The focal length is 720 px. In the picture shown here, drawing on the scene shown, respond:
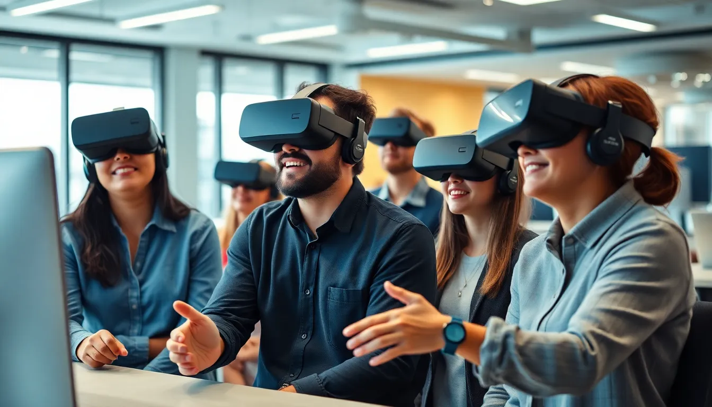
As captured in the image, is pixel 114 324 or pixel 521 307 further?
pixel 114 324

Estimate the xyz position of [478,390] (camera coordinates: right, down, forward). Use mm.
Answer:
(307, 470, 1815)

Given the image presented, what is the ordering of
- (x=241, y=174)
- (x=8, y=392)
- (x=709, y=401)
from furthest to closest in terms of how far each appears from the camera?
1. (x=241, y=174)
2. (x=709, y=401)
3. (x=8, y=392)

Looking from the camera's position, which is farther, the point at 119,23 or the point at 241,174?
the point at 119,23

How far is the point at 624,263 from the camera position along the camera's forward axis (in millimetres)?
1199

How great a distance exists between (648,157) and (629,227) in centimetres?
21

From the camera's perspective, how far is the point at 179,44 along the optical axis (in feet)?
31.3

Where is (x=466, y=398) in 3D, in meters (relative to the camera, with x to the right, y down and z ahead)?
(0.28, 0.49, 1.83)

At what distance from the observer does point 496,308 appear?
1890 millimetres

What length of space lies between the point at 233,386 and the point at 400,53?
9.19 m

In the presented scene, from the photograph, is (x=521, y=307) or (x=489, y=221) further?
(x=489, y=221)

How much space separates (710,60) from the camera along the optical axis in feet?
34.1

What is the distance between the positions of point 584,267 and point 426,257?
1.71 feet

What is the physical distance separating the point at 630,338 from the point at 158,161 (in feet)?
5.26

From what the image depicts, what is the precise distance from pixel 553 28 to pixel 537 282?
26.3ft

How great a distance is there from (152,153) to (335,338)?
909 millimetres

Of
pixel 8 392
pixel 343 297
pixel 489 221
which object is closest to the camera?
pixel 8 392

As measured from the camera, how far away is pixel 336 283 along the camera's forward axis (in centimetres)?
177

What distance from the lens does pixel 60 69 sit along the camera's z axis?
8.65m

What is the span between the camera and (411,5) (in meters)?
7.57

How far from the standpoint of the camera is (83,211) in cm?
224

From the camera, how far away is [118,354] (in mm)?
1642

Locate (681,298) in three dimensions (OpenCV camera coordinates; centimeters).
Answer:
(56, 16, 124)
